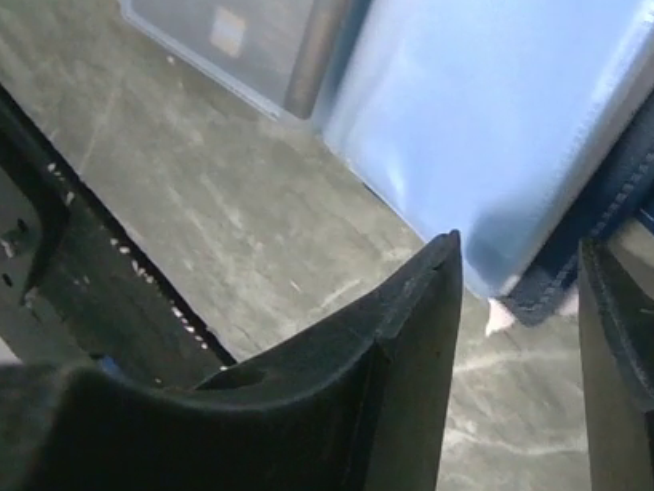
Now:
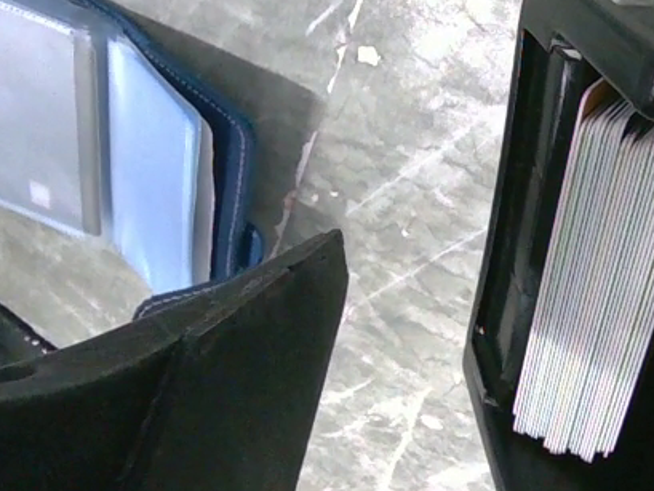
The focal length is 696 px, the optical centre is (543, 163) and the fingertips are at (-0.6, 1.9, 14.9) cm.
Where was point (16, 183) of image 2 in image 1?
[193, 7]
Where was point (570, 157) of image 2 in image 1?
out of view
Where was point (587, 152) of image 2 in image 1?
out of view
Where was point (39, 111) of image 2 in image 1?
out of view
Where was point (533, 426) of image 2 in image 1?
out of view
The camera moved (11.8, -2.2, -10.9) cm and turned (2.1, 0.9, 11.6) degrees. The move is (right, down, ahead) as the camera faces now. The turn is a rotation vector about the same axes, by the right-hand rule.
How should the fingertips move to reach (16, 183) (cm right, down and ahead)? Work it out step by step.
Match in image 1: (193, 7)
Lens distortion: small
Corrected for the turn = (193, 7) rotated by (-2.1, -0.9, -11.6) degrees = (159, 107)
Parallax in x = 159 - 16 = 143 px
Pixels from centre = 159 - 543 = -384 px
Depth = (focal length * move right - pixels from centre * move ahead) / parallax = (696 * 11.8 - (-384) * (-10.9)) / 143 = (8212.8 - 4185.6) / 143 = 4027.2 / 143 = 28.2 cm
Right of the camera ≈ -21.7 cm
Down from the camera ≈ 0.8 cm
Offset = (right, down, depth) - fingertips = (-21.7, 0.8, 28.2) - (-0.6, 1.9, 14.9) = (-21.1, -1.1, 13.3) cm
Between the fingers? no
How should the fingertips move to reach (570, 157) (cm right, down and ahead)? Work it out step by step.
Match in image 1: out of view, so can't triangulate
Depth by eye ≈ 13.3 cm
Right of the camera = (x - centre x) * depth / focal length = (570 - 543) * 13.3 / 696 = 0.5 cm
Down from the camera = (y - centre y) * depth / focal length = (157 - 163) * 13.3 / 696 = -0.1 cm
Offset = (right, down, depth) - fingertips = (0.5, -0.1, 13.3) - (-0.6, 1.9, 14.9) = (1.1, -2.0, -1.6) cm
Between the fingers? no
